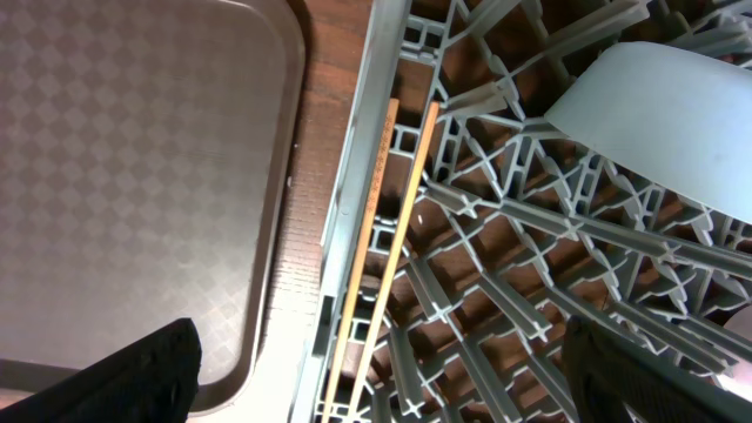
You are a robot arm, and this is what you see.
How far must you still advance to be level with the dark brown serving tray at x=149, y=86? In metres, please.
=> 0.187 m.
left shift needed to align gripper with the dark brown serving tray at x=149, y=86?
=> Yes.
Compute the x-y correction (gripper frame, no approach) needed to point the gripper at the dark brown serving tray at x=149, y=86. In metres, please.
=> Left 0.147 m, up 0.041 m.
